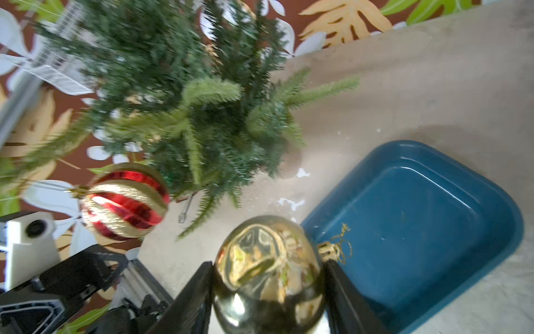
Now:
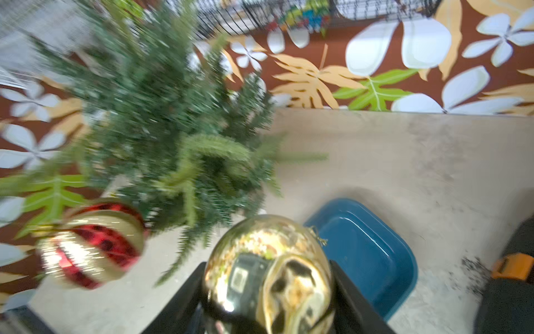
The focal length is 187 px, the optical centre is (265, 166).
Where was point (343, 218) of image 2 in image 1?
[401, 168]
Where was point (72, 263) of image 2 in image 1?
[100, 218]
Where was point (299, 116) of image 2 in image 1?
[339, 55]
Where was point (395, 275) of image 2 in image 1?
[483, 234]
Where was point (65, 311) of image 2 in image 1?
[158, 263]
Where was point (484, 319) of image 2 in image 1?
out of view
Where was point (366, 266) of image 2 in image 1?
[436, 223]
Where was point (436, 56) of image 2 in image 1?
out of view
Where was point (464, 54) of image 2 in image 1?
out of view
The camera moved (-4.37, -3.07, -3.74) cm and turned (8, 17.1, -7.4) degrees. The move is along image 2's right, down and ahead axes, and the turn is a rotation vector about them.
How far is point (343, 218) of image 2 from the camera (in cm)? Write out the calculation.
Same point in image 1: (401, 168)
Lens distortion: small
Corrected for the turn = (401, 168) rotated by (-8, -17.1, 7.4) degrees = (328, 204)
Shift in x = 328 - 343 = -15 px
Pixels from centre = 328 - 265 = 63 px
Depth = (focal length * move right - pixels from centre * move ahead) / shift = (187 * (-4.37) - 63 * (-3.74)) / (-15) = (-817.19 - (-235.62)) / (-15) = -581.57 / (-15) = 38.8 cm
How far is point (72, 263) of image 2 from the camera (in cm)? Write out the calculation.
Same point in image 1: (100, 218)
Lens distortion: small, but non-square pixels can throw off triangulation
Depth: about 14.9 cm
